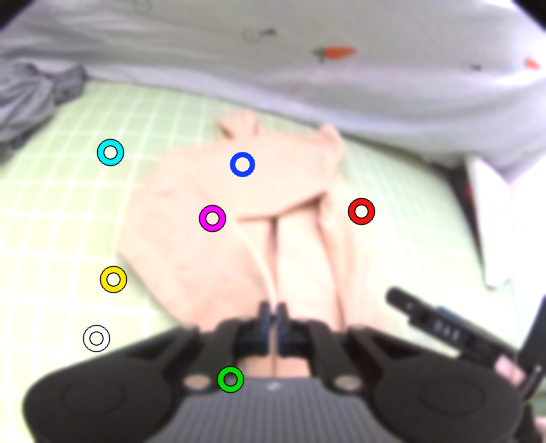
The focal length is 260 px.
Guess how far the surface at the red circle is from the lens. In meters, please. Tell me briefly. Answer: Depth: 0.37 m.
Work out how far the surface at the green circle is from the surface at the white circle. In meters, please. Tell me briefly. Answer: Estimated: 0.19 m.
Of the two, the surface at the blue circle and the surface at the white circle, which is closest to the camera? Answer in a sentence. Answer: The surface at the white circle is in front.
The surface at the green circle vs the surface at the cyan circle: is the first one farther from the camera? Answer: no
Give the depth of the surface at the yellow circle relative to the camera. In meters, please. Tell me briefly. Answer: Looks like 0.20 m.
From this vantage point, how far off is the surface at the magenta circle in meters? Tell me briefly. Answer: 0.23 m.
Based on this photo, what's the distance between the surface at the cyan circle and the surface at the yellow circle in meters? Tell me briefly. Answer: About 0.17 m apart.
